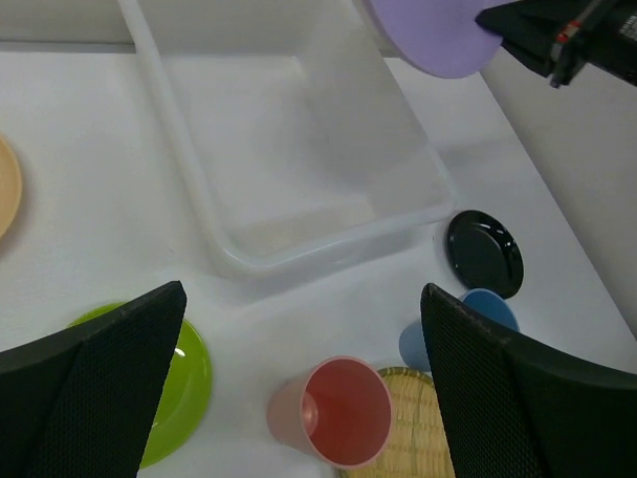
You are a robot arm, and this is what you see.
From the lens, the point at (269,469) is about 408 mm away.
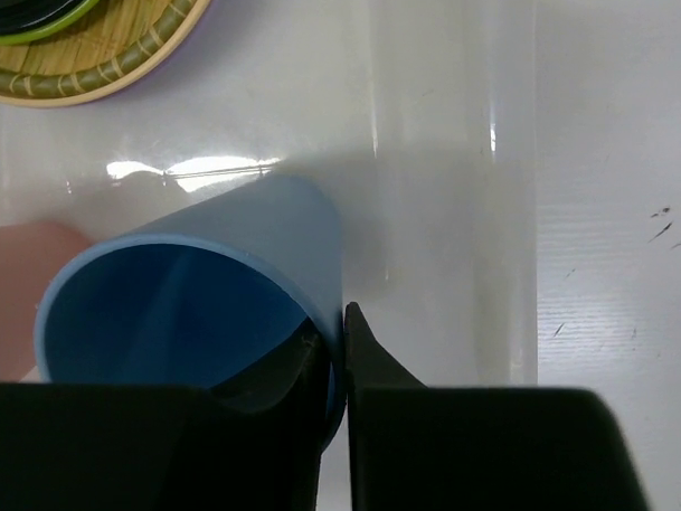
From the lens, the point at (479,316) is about 264 mm away.
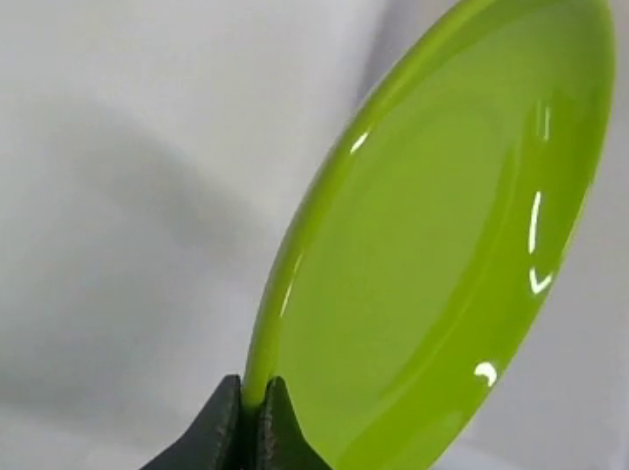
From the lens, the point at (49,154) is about 334 mm away.
